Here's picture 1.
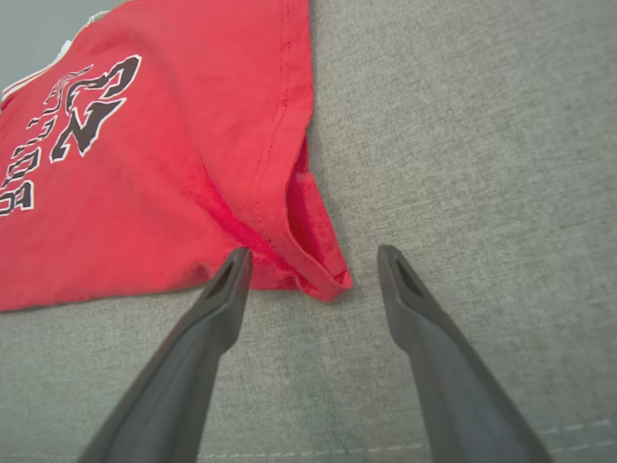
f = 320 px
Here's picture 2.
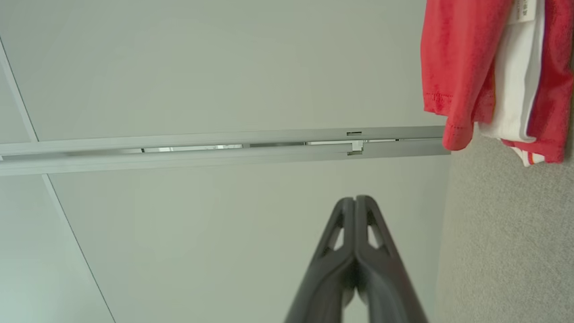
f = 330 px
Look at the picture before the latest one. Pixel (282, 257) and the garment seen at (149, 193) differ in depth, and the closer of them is pixel (282, 257).
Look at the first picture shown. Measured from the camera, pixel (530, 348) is 3.4 inches away.
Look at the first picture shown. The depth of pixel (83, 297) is 6.1 inches.
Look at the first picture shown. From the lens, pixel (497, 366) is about 3.5 inches away.
